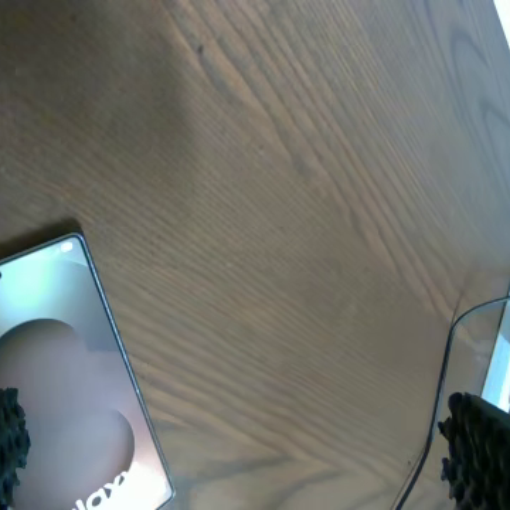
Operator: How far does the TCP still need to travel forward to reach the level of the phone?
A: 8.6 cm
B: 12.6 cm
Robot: A
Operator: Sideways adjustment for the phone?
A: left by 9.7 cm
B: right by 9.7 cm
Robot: A
